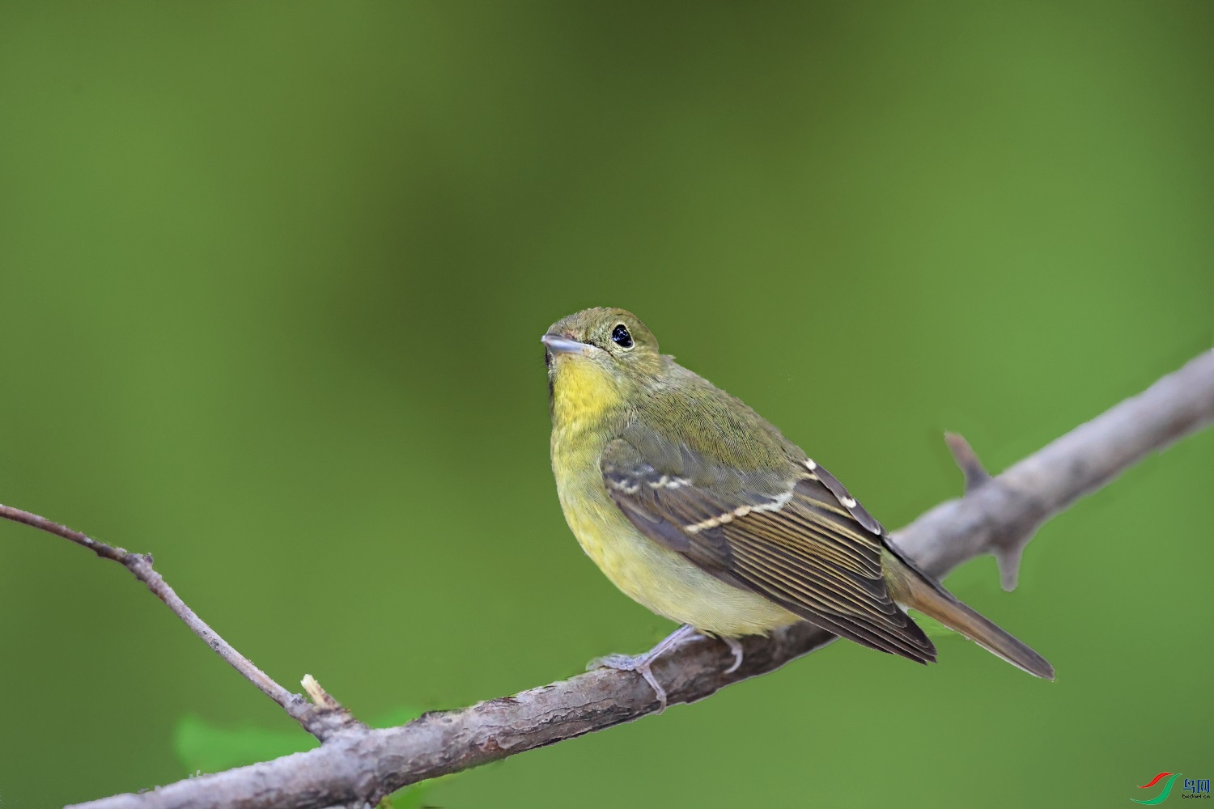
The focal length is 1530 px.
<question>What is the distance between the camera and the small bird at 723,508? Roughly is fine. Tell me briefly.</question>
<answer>It's 29 cm away.</answer>
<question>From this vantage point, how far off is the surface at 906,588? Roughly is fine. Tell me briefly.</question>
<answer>Approximately 29 cm.</answer>
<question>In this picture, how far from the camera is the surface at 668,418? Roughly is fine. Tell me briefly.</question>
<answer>Its depth is about 30 cm.</answer>
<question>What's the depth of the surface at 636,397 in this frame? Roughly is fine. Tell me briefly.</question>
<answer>Depth: 30 cm.</answer>
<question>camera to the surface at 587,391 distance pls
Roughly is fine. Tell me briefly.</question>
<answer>The camera is 29 cm from the surface at 587,391.</answer>
